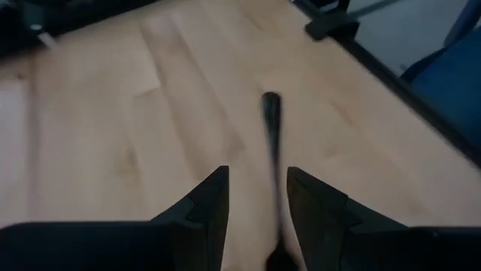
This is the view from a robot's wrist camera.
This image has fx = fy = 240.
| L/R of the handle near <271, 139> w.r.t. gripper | right |
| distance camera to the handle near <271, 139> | 8 inches |
